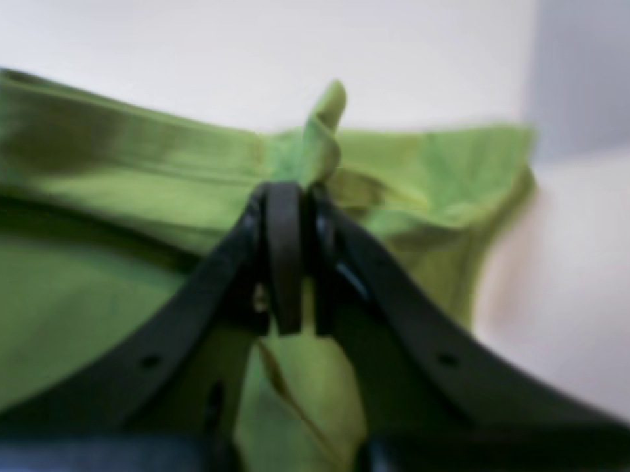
**Which object lies further away from the lens, the spot at <449, 101> or the spot at <361, 259>?**
The spot at <449, 101>

**I need the actual distance from the spot at <384, 37> to the T-shirt at <44, 261>, not the on-screen one. (in mm) A rough figure will do. Write numbers in words.**
One hundred eighty-two millimetres

**Along the viewing direction, how far away is the T-shirt at <44, 261>? (in mm) A rough figure will do. Write numbers in words.**
One hundred thirty-one millimetres

